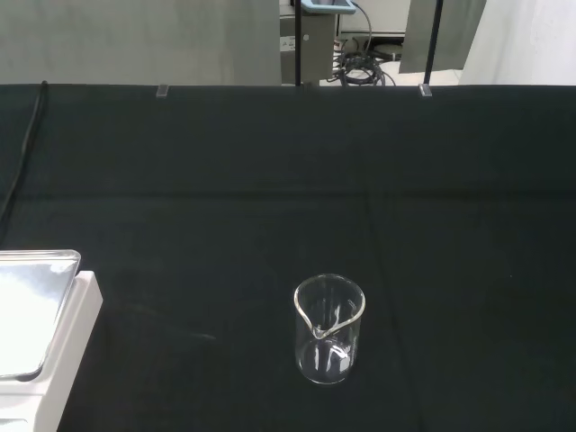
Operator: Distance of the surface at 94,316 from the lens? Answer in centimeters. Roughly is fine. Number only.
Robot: 60
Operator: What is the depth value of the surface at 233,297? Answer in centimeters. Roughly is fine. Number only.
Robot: 65
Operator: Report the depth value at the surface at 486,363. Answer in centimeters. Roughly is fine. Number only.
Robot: 58
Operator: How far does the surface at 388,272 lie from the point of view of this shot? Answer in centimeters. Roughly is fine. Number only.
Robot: 68
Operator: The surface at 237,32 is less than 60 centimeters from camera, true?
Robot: no
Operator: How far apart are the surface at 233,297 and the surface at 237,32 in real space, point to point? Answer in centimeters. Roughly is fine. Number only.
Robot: 82
